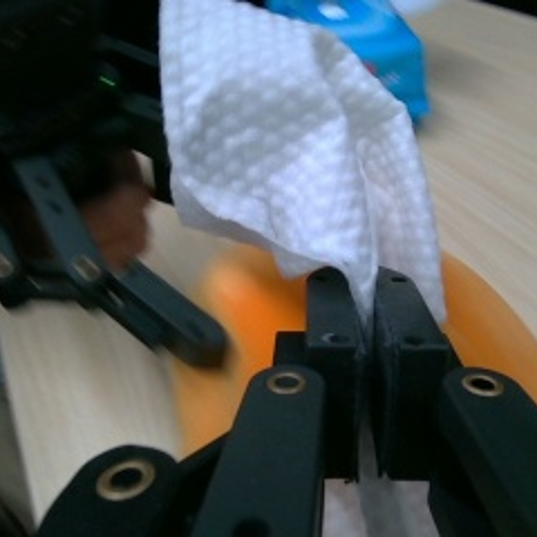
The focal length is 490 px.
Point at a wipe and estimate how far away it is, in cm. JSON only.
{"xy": [291, 135], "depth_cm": 10.0}
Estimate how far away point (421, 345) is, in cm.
7.2
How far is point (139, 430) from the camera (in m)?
0.230
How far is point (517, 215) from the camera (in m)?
0.313
